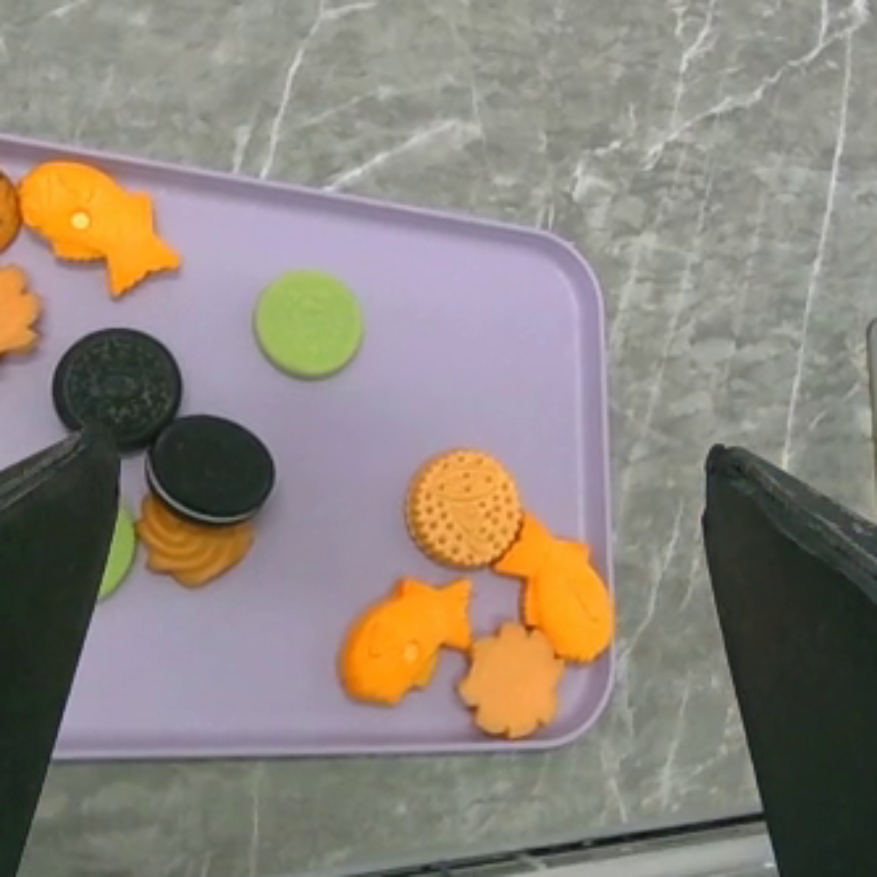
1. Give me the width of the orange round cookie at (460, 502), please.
Probably around 0.048 m.
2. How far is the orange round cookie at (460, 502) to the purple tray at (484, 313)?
I'd say 0.088 m.
